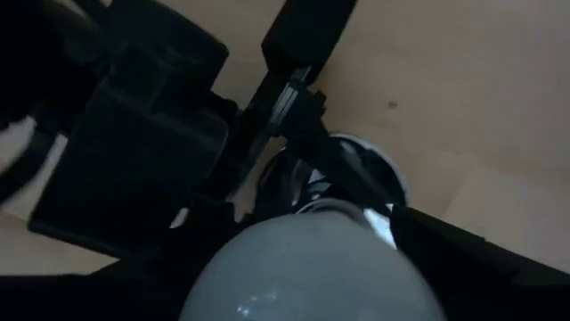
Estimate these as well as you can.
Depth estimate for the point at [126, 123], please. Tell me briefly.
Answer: The distance between the lens and the point at [126, 123] is 7.0 cm.
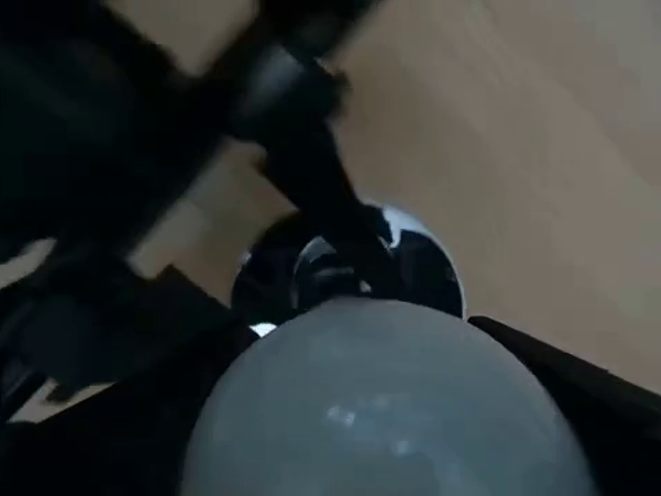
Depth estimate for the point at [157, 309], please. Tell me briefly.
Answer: The distance between the lens and the point at [157, 309] is 11.7 cm.
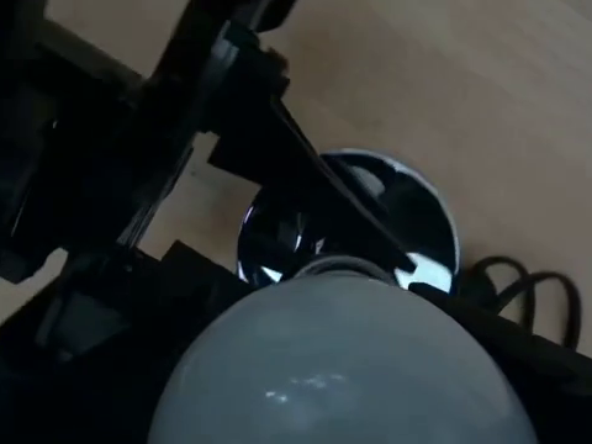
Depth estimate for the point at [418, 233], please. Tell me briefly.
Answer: The distance between the lens and the point at [418, 233] is 18.6 cm.
